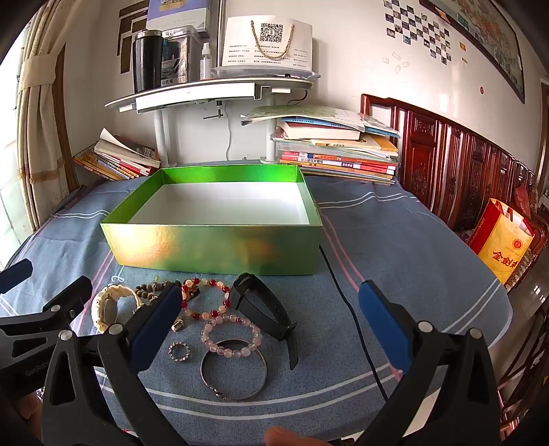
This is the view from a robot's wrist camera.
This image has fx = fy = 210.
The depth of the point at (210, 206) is 0.390 m.
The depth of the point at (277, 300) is 0.203 m.
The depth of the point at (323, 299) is 0.220 m.
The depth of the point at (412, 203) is 0.413 m.
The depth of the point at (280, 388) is 0.137 m.
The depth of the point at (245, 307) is 0.187 m.
